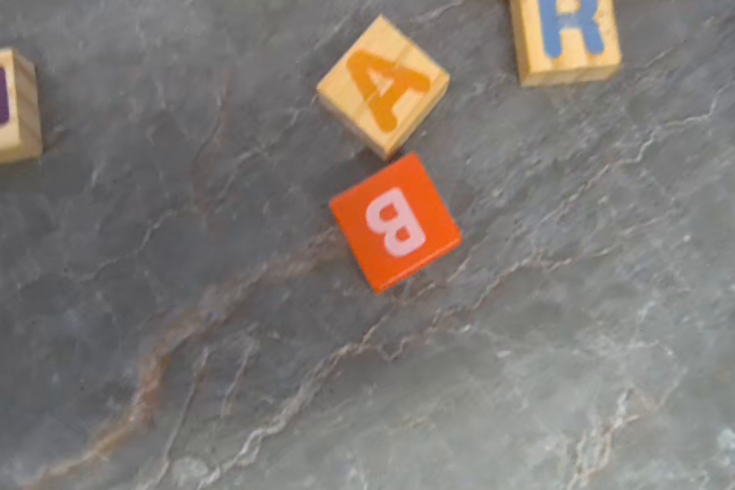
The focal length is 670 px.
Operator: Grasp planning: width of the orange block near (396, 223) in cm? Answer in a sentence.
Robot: To grasp the orange block near (396, 223), the gripper must open about 3.0 cm.
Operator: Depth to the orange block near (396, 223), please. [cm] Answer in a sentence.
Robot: The camera sees the orange block near (396, 223) at a depth of 19.6 cm.
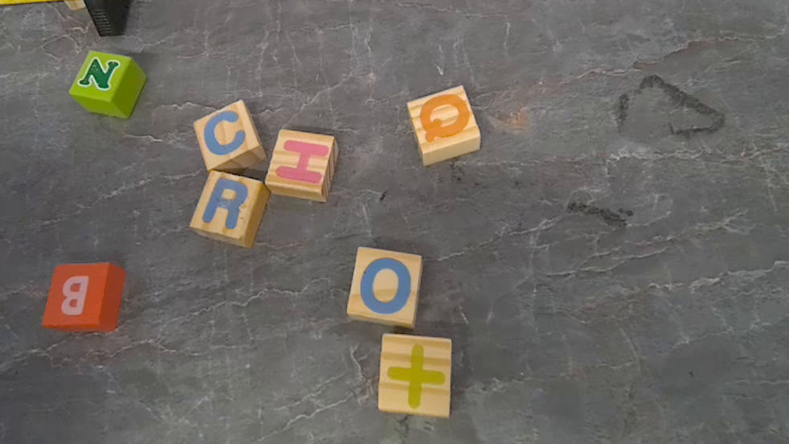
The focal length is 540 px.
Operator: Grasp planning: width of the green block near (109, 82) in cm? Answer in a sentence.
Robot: To grasp the green block near (109, 82), the gripper must open about 3.4 cm.
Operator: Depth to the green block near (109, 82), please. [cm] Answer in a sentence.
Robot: The camera sees the green block near (109, 82) at a depth of 30.4 cm.
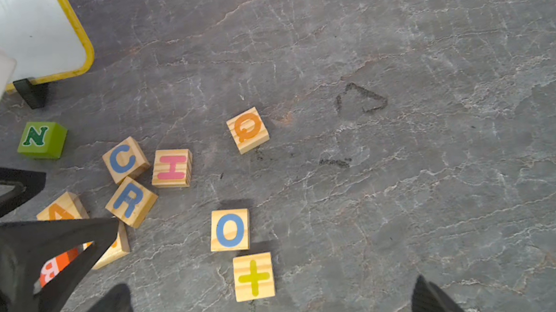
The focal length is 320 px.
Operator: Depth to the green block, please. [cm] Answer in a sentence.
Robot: The camera sees the green block at a depth of 30.0 cm.
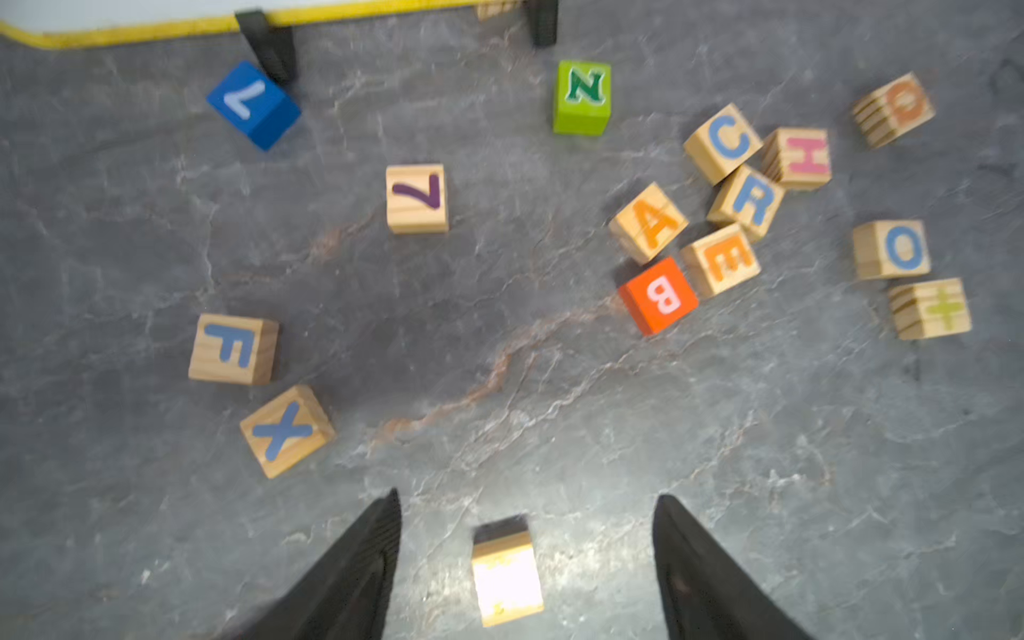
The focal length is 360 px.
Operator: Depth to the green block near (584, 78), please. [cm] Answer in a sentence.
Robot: The camera sees the green block near (584, 78) at a depth of 19.4 cm.
